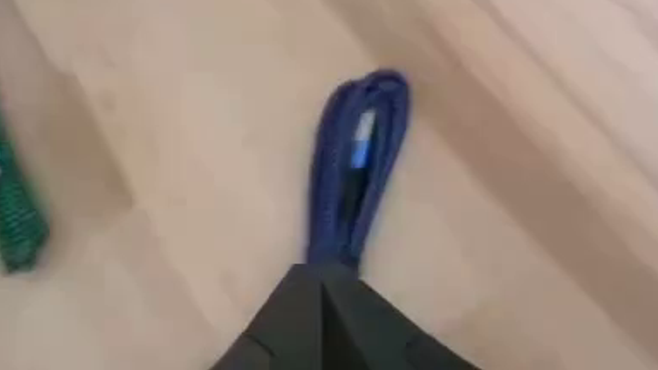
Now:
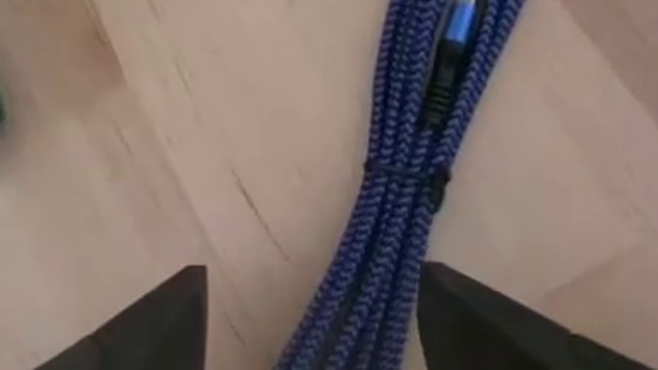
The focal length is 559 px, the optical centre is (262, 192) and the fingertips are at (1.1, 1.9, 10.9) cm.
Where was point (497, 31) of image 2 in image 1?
[387, 156]
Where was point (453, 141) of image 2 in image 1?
[360, 237]
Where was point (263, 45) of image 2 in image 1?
[229, 175]
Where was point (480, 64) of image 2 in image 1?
[375, 183]
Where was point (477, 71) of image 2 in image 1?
[373, 188]
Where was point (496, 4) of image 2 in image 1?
[385, 137]
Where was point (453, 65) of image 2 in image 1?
[357, 184]
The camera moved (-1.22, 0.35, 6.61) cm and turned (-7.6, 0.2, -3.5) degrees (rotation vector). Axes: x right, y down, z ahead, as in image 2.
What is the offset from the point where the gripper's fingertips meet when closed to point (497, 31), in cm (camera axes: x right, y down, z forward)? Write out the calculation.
Same point in image 1: (387, 156)
Lens distortion: small
Without the rotation = (387, 156) rotated by (7.6, -0.2, 3.5) degrees = (391, 88)
Parallax in x = 391 - 497 = -106 px
Pixels from centre = 391 - 262 = 129 px
Depth = (focal length · move right - pixels from centre · move ahead) / parallax = (559 · (-1.22) - 129 · 6.61) / (-106) = (-681.98 - 852.69) / (-106) = -1534.67 / (-106) = 14.5 cm
Right of the camera = (x - centre x) · depth / focal length = (497 - 262) · 14.5 / 559 = 6.1 cm
Down from the camera = (y - centre y) · depth / focal length = (31 - 192) · 14.5 / 559 = -4.2 cm
From the fingertips = (right, down, depth) - fingertips = (6.1, -4.2, 14.5) - (1.1, 1.9, 10.9) = (5.0, -6.1, 3.6) cm
Between the fingers? no
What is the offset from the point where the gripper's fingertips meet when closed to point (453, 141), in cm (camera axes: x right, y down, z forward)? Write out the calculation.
Same point in image 1: (360, 237)
Lens distortion: small
Without the rotation = (360, 237) rotated by (7.6, -0.2, 3.5) degrees = (357, 169)
Parallax in x = 357 - 453 = -96 px
Pixels from centre = 357 - 262 = 95 px
Depth = (focal length · move right - pixels from centre · move ahead) / parallax = (559 · (-1.22) - 95 · 6.61) / (-96) = (-681.98 - 627.95) / (-96) = -1309.93 / (-96) = 13.6 cm
Right of the camera = (x - centre x) · depth / focal length = (453 - 262) · 13.6 / 559 = 4.6 cm
Down from the camera = (y - centre y) · depth / focal length = (141 - 192) · 13.6 / 559 = -1.2 cm
From the fingertips = (right, down, depth) - fingertips = (4.6, -1.2, 13.6) - (1.1, 1.9, 10.9) = (3.5, -3.1, 2.7) cm
Between the fingers? no
